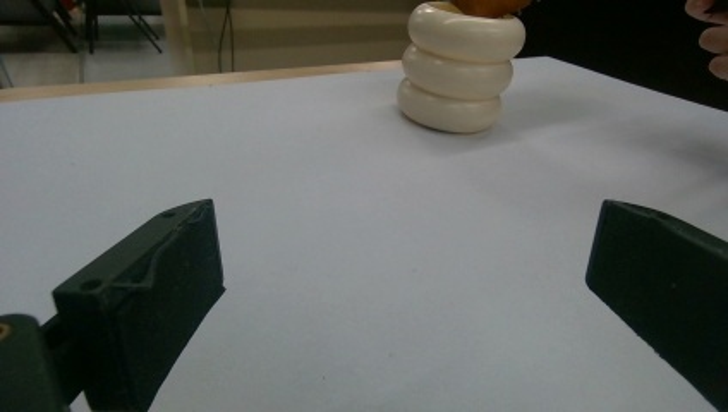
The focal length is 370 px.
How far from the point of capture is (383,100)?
408mm

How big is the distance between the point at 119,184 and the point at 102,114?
0.12 m

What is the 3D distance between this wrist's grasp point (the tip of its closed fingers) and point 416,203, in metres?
0.14

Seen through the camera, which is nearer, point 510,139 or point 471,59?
point 471,59

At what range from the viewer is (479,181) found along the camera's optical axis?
28.6 centimetres

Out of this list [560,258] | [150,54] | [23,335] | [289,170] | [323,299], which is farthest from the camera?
[150,54]

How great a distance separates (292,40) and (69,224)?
1526 millimetres

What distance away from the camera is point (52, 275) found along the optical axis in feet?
0.56

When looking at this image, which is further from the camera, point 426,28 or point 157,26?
point 157,26

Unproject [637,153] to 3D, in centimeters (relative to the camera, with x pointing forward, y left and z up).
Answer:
(36.1, -26.8, 5.2)

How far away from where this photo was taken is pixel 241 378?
14.3 cm

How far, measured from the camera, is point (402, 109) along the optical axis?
1.202ft

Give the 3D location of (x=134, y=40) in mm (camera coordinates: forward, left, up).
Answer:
(2947, 1828, 1325)

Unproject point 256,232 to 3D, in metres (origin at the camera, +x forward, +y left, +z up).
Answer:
(0.211, 0.061, -0.015)

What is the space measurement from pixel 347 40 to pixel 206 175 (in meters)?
1.58

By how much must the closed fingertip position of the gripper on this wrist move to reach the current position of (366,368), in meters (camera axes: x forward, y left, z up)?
(0.040, 0.009, -0.064)

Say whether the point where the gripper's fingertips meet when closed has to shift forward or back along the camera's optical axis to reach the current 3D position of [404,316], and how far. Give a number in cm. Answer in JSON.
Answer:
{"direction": "forward", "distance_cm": 6.3}

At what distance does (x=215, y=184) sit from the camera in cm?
24.6

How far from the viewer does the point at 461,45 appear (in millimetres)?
307

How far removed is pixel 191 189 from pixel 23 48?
134.55 inches

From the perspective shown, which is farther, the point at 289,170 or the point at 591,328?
the point at 289,170

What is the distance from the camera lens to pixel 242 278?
184 millimetres

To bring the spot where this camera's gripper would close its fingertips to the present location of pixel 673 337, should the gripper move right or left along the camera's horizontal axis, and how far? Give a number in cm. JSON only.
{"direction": "right", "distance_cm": 4.7}

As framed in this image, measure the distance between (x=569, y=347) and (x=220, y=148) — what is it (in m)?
0.26

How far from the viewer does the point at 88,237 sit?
7.64 inches

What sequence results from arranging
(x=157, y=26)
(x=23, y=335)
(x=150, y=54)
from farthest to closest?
(x=157, y=26) > (x=150, y=54) > (x=23, y=335)

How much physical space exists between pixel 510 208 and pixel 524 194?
0.03 m
